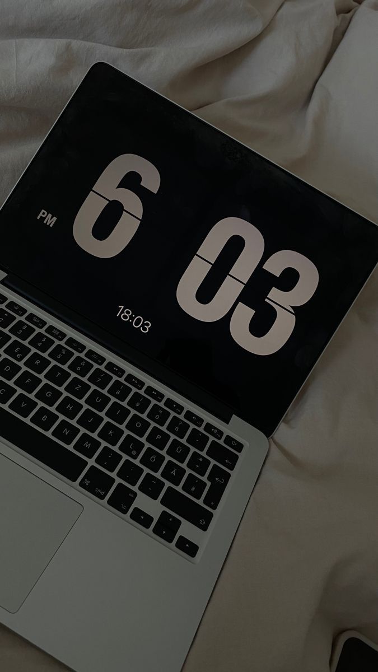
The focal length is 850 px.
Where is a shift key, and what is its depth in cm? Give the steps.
Position in the image: (186, 508)
Endpoints: (164, 494), (210, 523)
Size in pixels = √((210 − 164)² + (523 − 494)²) = 54 px
Physical size ≈ 4.1 cm
Distance from the camera = focal length × physical size / size in pixels = 850 × 4.1 / 54 = 64.5 cm
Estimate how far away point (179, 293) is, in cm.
72.0
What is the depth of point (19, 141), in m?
0.774
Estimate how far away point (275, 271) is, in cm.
72.7
